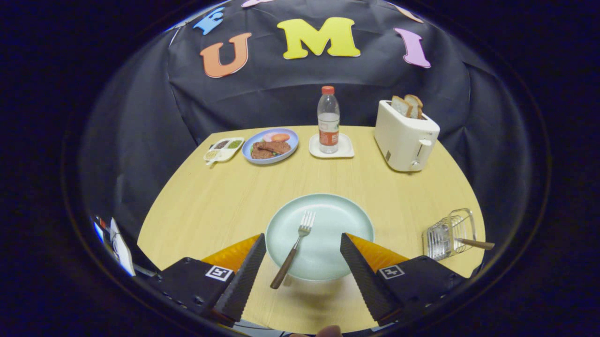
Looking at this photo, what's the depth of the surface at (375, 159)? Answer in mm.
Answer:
The surface at (375, 159) sits about 425mm away.
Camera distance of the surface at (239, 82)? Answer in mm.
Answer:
Approximately 575mm.
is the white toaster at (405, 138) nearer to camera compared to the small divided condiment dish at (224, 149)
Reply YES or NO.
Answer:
YES
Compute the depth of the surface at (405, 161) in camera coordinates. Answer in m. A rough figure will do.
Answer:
It's about 0.33m away.
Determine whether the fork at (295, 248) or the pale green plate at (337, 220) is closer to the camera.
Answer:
It's the fork.
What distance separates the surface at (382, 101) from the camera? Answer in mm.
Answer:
Around 395mm.
